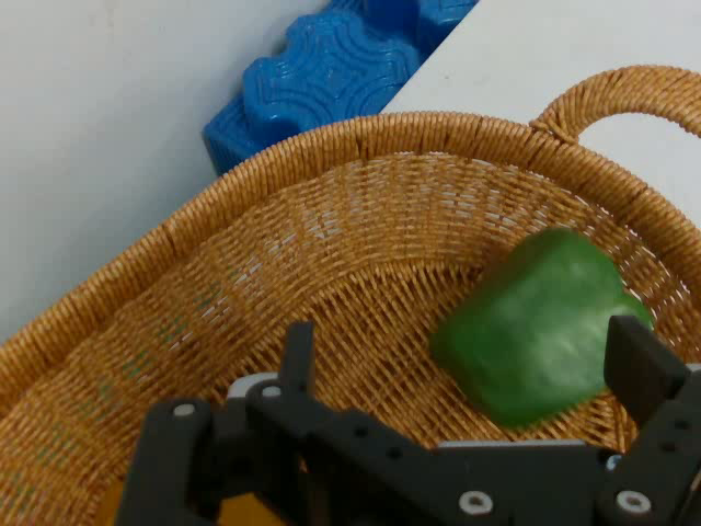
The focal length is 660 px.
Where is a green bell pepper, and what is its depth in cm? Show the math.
Pixel: (537, 327)
Edges: (471, 402), (615, 267)
Size in the image = sqrt((615 - 471)^2 + (402 - 267)^2) = 197 px
True size ≈ 8.1 cm
Distance = focal length * true size / size in the image = 660 * 8.1 / 197 = 27.1 cm
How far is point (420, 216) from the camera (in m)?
0.332
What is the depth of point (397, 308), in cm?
33.1
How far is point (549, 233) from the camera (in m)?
0.279
